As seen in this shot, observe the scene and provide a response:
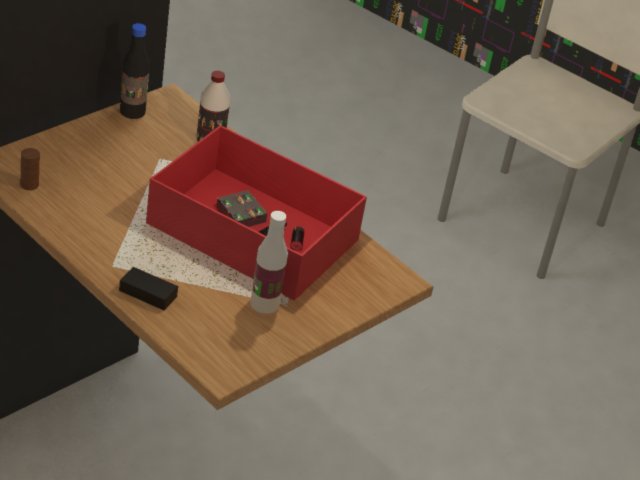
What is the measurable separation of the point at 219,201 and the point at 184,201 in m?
0.161

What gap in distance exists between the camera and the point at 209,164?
11.573 feet

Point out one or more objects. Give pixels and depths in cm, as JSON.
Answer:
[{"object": "bottle", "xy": [213, 106], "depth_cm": 353.9}, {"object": "cylinder", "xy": [29, 169], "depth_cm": 338.6}]

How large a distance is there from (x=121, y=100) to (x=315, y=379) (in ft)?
3.778

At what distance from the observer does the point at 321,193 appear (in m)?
3.430

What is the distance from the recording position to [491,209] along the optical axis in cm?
517.9

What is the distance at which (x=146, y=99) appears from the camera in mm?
3672

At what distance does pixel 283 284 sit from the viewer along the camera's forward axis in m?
3.257

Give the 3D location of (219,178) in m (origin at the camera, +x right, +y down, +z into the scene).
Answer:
(-0.224, -0.137, 3.542)

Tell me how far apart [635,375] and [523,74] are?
1013mm

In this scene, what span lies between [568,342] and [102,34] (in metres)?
1.822

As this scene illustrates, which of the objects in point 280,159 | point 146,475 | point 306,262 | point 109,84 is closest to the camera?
point 306,262

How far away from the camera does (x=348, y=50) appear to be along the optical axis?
5807 mm

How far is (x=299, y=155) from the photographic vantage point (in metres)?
5.263

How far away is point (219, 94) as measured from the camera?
3.532 meters

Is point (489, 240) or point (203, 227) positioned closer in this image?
point (203, 227)

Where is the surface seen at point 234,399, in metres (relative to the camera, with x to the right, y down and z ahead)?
(-0.164, 0.307, 3.052)

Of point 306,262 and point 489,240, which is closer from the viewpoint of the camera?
point 306,262
